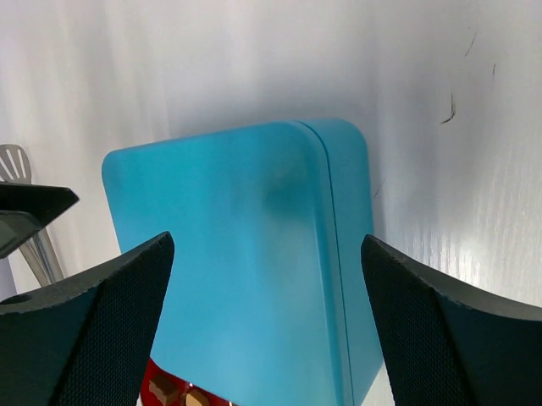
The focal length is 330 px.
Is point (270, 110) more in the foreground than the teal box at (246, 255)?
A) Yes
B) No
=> B
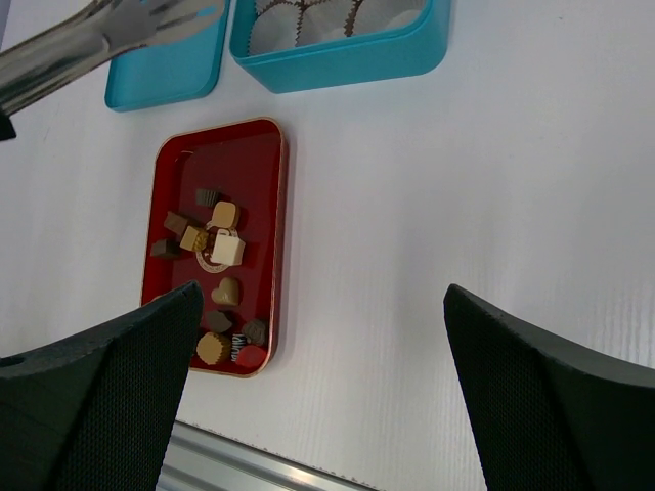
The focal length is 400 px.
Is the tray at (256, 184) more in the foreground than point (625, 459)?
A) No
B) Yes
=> A
